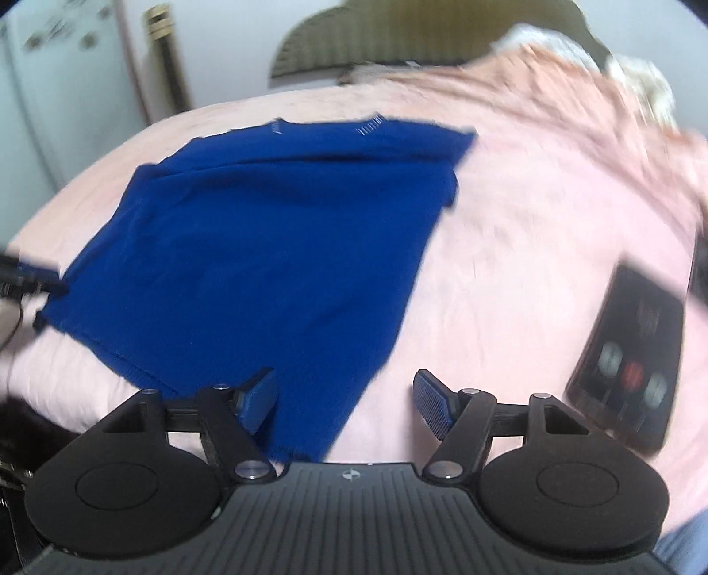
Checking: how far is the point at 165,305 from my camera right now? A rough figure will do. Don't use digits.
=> Twenty-three centimetres.
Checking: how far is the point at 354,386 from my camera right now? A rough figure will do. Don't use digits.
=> Eighteen centimetres.
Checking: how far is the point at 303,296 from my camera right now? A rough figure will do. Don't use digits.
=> Twenty-three centimetres.
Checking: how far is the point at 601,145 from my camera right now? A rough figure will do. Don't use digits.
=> Thirty-five centimetres.
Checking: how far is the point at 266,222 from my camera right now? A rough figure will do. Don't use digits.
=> Thirty centimetres.
